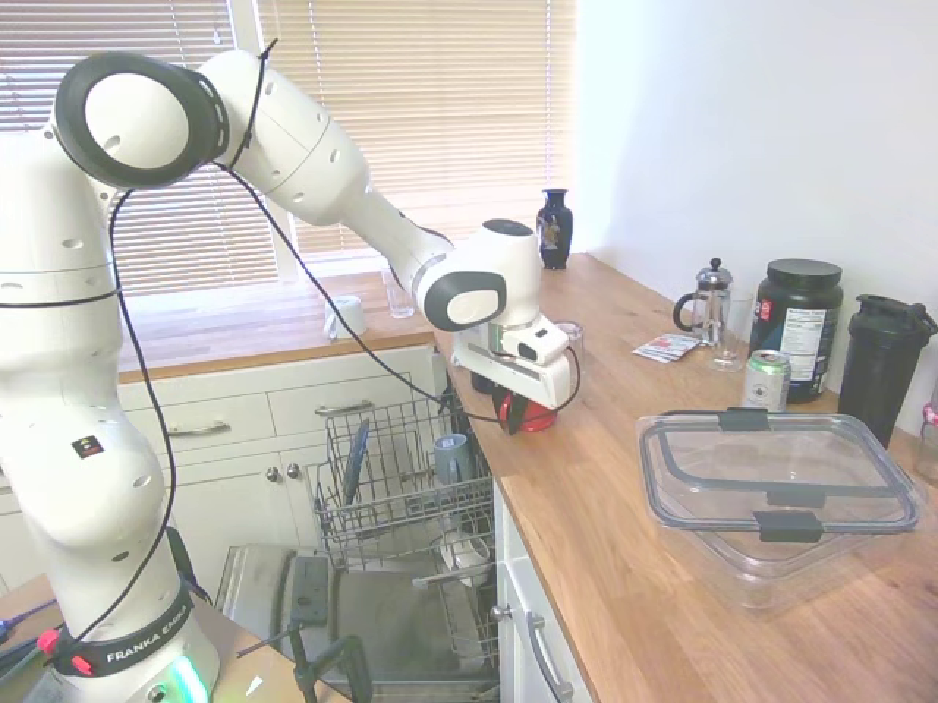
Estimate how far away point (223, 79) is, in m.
0.521
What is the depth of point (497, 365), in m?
0.865
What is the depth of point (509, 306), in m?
0.772
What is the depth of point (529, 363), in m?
0.800
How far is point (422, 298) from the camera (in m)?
0.727
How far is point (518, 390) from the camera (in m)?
0.857
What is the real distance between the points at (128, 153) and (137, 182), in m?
0.028
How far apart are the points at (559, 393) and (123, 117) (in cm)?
58.6
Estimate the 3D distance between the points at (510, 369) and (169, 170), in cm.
51.7
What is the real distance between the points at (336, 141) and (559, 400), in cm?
44.7
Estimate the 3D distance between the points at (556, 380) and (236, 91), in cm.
50.9
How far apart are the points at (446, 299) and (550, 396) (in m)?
0.215
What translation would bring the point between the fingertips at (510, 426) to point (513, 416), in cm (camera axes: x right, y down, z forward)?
0.2, -2.1, -3.5
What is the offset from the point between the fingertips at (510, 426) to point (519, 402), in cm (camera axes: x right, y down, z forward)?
1.0, -4.5, -5.3
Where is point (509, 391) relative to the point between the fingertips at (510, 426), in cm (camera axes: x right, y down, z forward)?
-0.6, -6.1, -5.4
